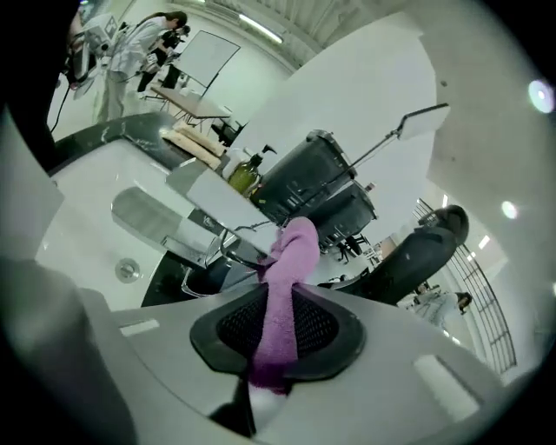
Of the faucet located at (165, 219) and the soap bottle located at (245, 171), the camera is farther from the soap bottle.
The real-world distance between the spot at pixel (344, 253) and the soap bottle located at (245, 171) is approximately 121.1 in.
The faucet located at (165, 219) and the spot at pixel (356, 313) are 12.3 in apart.
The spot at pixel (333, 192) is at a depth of 47.5 in.
